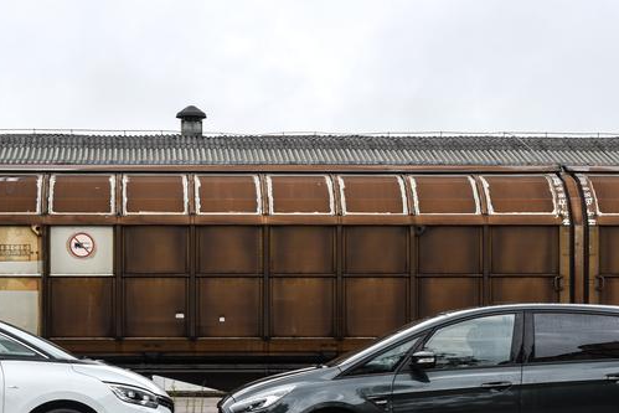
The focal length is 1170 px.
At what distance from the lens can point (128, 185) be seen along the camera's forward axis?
14.3m

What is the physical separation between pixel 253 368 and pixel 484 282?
300 centimetres

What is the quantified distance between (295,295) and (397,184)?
193cm

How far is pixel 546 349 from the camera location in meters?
9.94

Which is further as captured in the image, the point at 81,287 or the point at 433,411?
the point at 81,287

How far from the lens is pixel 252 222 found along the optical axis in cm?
1416

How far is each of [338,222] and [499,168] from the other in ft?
7.45

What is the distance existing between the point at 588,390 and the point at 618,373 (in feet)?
0.94

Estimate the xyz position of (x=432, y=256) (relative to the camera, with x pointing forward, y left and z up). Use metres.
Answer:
(14.37, -1.48, -0.61)

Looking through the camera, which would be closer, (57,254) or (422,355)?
(422,355)

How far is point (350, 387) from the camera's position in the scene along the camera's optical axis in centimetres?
962

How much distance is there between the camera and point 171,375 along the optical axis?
14.0 m

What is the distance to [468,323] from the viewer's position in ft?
32.7

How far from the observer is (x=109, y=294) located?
13.9m

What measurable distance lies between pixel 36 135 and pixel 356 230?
17.8 meters

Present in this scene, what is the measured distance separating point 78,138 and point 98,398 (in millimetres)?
21643

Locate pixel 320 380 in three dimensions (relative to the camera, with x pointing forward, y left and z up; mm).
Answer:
(9668, -92, -1435)

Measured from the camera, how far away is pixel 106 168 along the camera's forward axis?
569 inches

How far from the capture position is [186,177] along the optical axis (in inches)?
573

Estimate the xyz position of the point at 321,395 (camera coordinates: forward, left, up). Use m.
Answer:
(9.55, -0.10, -1.54)

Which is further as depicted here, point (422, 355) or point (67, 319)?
point (67, 319)
